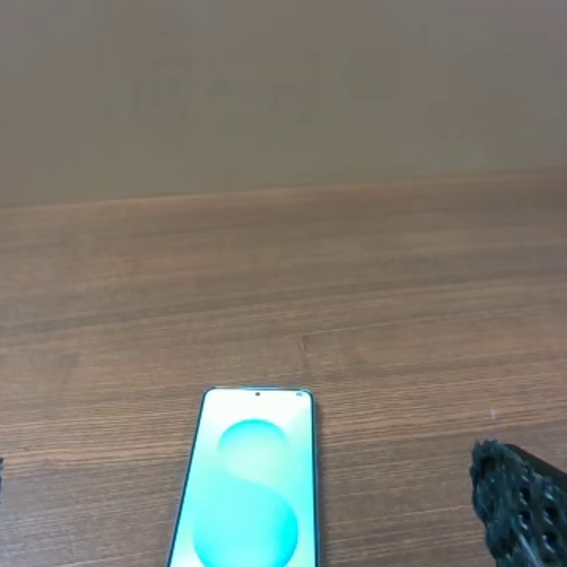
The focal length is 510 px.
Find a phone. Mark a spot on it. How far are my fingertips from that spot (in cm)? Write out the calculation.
Where the fingertips would meet: pixel (242, 465), depth ~ 9.5 cm
Phone: pixel (244, 526), depth ~ 25.1 cm
Ahead = object depth - fingertip depth = 25.1 - 9.5 = 15.6 cm
Right of the fingertips ~ -0.1 cm
Down from the fingertips ~ 8.5 cm
Total distance = sqrt(ahead**2 + right**2 + down**2) = sqrt(15.6**2 + (-0.1)**2 + 8.5**2) = 17.8 cm
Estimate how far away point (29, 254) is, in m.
0.492
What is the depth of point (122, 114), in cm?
54.8
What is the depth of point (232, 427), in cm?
30.1
